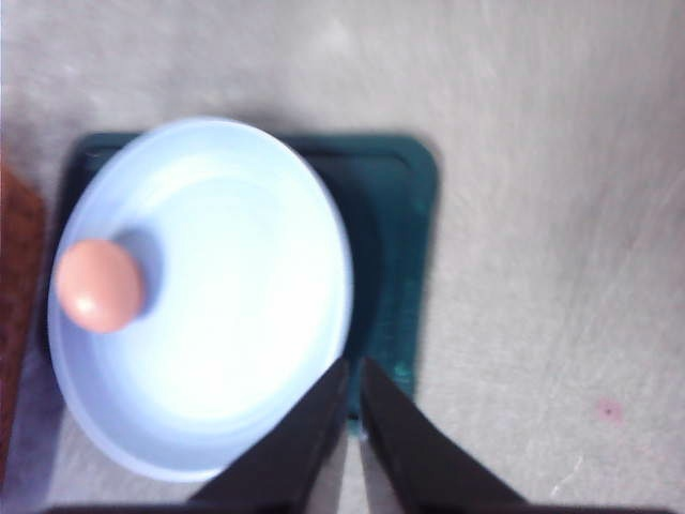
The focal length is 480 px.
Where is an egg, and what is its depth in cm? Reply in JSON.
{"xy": [99, 277], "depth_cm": 27.3}
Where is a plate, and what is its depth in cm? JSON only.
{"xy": [229, 224], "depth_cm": 28.5}
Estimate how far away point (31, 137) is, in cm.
36.8
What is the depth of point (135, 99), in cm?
33.3
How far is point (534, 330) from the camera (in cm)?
22.9
